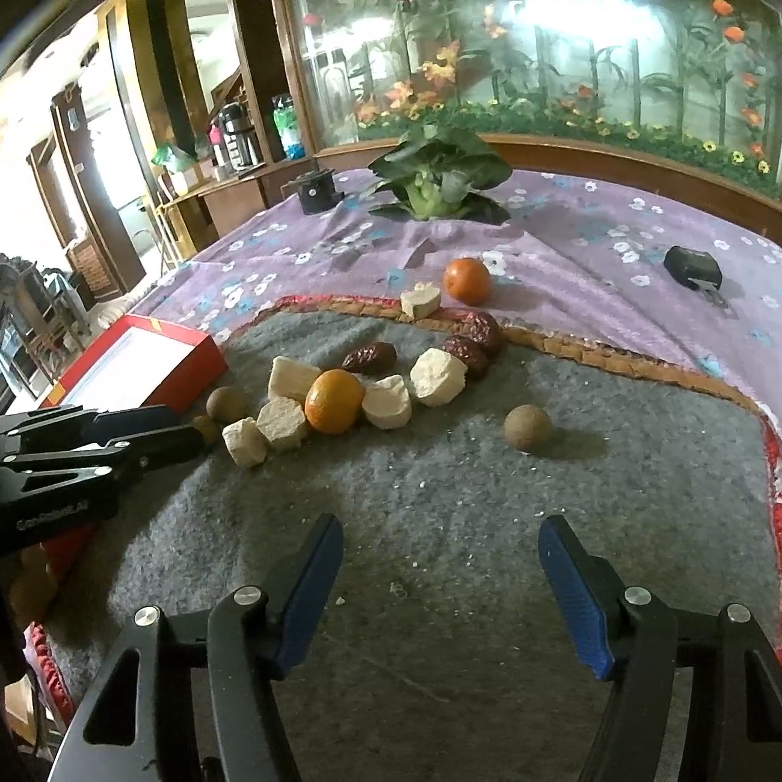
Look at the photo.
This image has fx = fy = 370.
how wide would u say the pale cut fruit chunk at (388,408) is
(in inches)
Around 0.9 inches, I'd say.

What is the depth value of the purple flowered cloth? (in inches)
The purple flowered cloth sits about 11.8 inches away.

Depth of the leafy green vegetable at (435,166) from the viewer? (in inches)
The depth is 12.5 inches.

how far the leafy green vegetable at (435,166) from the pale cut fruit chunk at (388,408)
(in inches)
Roughly 11.6 inches in a straight line.

